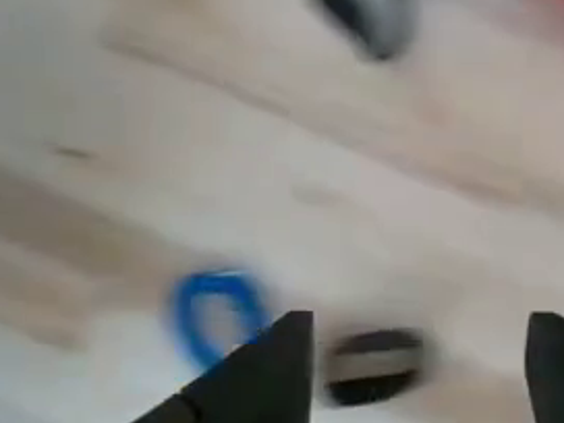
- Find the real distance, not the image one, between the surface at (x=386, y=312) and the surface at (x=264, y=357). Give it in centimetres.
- roughly 22.3 cm
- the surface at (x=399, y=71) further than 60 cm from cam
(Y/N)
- N
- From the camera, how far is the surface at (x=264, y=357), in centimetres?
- roughly 8.6 cm
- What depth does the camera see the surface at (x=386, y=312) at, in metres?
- roughly 0.302 m
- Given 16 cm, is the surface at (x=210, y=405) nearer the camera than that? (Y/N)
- Y
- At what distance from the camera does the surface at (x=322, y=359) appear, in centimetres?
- roughly 31.6 cm
